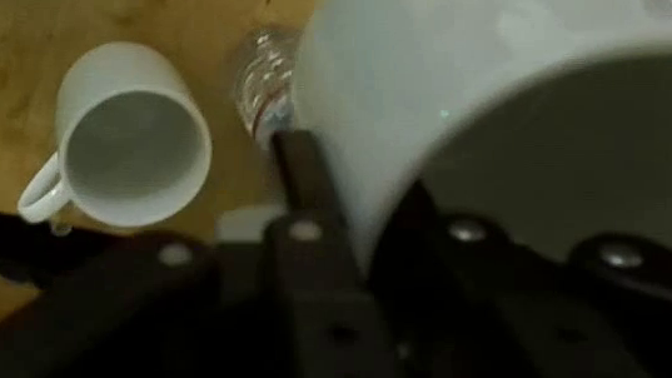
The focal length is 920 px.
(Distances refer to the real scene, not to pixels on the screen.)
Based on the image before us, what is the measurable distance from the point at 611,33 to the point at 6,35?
1.484 feet

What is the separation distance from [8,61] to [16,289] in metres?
1.12

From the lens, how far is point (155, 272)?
0.384 feet

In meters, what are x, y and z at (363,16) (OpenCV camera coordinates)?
(0.005, -0.032, 0.170)

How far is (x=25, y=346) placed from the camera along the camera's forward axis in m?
0.10

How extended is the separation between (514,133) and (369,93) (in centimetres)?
6.4

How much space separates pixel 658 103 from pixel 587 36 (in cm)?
6.2

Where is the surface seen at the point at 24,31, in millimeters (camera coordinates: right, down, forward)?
(-184, -93, 519)

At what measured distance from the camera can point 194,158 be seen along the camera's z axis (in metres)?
0.50

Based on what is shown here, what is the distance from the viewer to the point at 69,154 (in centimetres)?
48.4

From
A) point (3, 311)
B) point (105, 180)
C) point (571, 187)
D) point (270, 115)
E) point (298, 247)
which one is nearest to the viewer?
point (298, 247)

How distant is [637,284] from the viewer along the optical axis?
0.13 metres

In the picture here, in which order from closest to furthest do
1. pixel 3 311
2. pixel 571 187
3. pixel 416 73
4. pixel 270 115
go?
pixel 416 73, pixel 571 187, pixel 270 115, pixel 3 311

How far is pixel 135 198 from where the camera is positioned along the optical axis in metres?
0.50

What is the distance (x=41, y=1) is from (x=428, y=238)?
0.43m

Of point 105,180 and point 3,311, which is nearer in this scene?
point 105,180

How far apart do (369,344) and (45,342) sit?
3.5cm

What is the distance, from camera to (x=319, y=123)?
0.17m

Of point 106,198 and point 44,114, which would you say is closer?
point 106,198

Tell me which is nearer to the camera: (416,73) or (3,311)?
(416,73)

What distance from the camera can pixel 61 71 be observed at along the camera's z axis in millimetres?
539

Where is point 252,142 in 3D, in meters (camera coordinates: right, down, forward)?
(-0.055, -0.030, 0.599)

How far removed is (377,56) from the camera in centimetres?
15.9
